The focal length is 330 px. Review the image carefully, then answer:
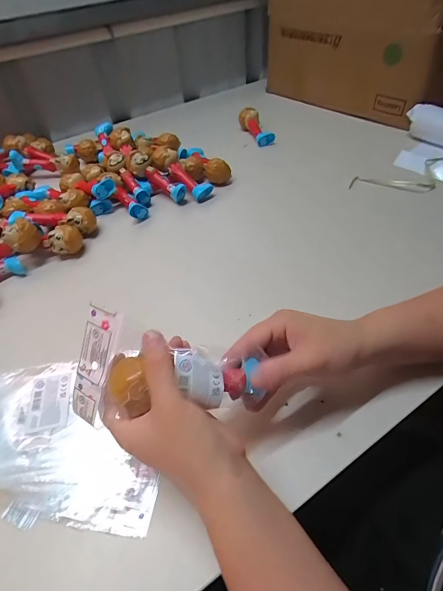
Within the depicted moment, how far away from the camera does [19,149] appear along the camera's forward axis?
2.242 ft

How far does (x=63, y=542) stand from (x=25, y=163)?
66.5cm

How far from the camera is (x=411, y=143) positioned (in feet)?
2.364

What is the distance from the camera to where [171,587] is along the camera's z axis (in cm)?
25.5

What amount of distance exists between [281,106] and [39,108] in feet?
1.995

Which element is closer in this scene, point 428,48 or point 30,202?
point 30,202

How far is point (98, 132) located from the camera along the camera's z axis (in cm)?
70.2

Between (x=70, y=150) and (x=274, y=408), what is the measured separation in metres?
0.705

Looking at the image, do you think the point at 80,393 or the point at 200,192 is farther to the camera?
the point at 200,192

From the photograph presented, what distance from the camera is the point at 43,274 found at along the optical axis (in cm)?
51.7

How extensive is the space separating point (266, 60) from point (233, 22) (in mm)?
164

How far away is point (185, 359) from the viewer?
261mm

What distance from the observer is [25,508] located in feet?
0.966

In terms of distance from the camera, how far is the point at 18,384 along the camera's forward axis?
1.202 feet

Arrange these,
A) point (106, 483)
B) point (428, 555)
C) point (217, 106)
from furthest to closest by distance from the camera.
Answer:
point (217, 106) > point (428, 555) > point (106, 483)

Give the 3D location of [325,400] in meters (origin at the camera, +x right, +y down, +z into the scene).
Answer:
(0.108, 0.108, 0.346)

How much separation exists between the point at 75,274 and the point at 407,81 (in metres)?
0.841

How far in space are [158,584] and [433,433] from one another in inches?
22.62

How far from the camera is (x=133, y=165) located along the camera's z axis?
0.597m

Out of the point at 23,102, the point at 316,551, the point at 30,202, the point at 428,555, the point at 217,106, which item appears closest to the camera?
the point at 316,551

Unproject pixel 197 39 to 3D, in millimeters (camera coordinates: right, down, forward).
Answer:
(-59, -638, 834)

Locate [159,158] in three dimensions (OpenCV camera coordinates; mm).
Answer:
(-111, -244, 597)

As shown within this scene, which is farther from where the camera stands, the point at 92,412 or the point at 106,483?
the point at 106,483
